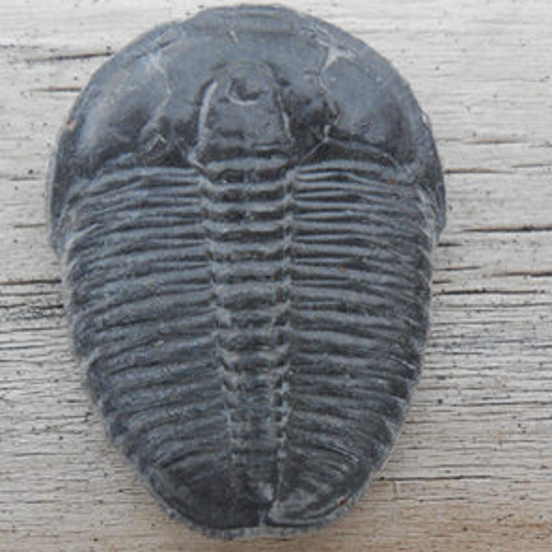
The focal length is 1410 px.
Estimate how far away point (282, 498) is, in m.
0.07
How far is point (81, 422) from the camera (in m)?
0.08
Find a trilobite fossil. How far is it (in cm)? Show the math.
Location: (247, 263)
Endpoints: (235, 10), (262, 532)
Apparent size = sqrt((262 - 235)^2 + (532 - 10)^2) = 523 px
True size ≈ 2.7 cm
Distance = focal length * true size / apparent size = 1410 * 2.7 / 523 = 7.3 cm
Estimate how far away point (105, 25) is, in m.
0.08
